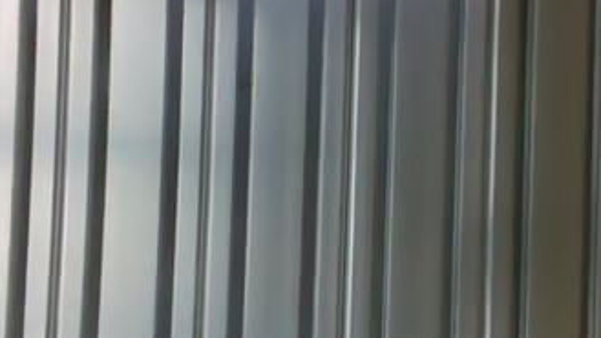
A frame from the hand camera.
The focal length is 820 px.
depth reading for pixel (x=236, y=229) = 18.3 inches
distance from camera to pixel (x=441, y=198) = 18.4 inches
pixel (x=145, y=83) camera distance = 18.1 inches
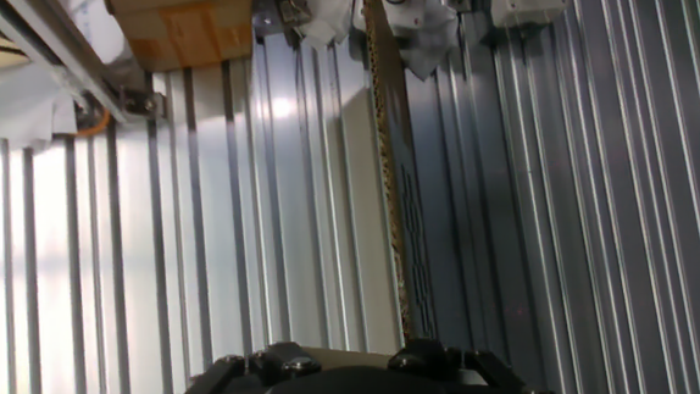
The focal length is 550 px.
depth reading for pixel (x=183, y=250) = 22.7 inches
distance from camera to pixel (x=621, y=206) = 26.1 inches
pixel (x=435, y=82) camera distance = 25.6 inches
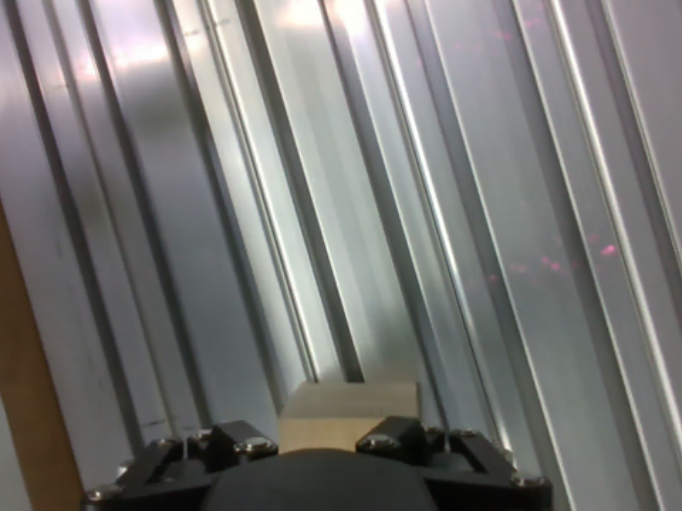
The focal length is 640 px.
depth reading for pixel (x=144, y=210) = 13.0 inches
distance from camera to pixel (x=70, y=457) = 13.3 inches
pixel (x=445, y=213) camera distance = 12.4 inches
